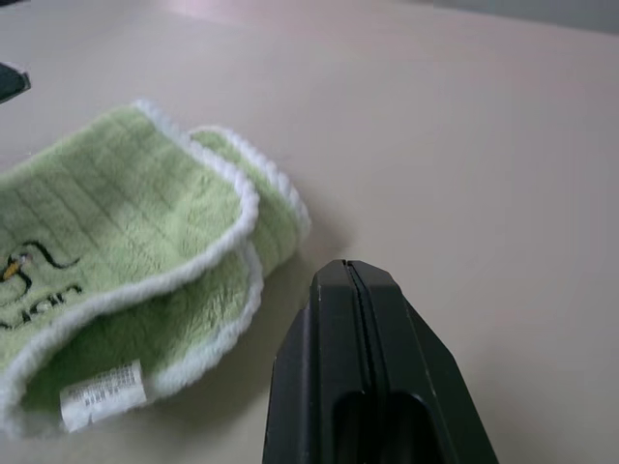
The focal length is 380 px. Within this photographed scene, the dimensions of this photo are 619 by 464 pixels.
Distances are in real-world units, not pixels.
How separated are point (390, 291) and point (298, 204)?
116 mm

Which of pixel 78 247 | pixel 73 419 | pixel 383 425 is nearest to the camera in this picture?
pixel 383 425

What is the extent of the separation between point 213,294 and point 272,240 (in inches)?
1.52

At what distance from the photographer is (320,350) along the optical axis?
0.202 feet

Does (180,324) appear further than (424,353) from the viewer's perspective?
Yes

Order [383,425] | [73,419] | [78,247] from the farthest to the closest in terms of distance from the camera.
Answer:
[78,247], [73,419], [383,425]

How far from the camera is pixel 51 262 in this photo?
0.174 metres

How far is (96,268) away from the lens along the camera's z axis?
0.169 m

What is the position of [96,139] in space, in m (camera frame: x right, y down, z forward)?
(-0.114, -0.051, 0.207)

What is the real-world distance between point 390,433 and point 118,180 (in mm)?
188

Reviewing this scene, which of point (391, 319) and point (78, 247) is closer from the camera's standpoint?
point (391, 319)

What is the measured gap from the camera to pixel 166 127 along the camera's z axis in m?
0.214

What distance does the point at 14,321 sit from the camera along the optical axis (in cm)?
14.8

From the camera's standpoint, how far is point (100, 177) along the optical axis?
0.200 m

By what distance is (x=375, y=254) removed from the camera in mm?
196

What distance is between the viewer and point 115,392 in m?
0.133

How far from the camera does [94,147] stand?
0.673 feet

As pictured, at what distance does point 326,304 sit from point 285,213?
0.115 metres

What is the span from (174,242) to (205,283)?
0.029 m

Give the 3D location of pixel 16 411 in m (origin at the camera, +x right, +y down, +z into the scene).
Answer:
(-0.096, 0.060, 0.126)

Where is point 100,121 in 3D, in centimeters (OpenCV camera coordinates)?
(-11.5, -6.2, 21.3)

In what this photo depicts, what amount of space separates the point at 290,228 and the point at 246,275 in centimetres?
3.6
